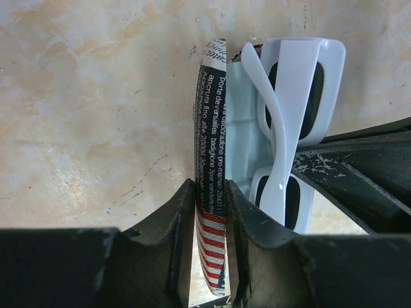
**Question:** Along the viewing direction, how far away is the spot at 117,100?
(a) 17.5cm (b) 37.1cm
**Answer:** a

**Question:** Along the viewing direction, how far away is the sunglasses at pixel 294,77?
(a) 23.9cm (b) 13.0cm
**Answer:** b

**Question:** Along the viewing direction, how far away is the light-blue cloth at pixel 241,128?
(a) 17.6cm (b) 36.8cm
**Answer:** a

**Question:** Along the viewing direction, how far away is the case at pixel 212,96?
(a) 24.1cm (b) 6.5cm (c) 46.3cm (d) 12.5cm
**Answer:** d

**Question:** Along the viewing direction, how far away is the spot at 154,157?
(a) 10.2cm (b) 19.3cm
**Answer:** b

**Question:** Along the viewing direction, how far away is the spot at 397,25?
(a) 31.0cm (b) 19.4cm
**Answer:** b

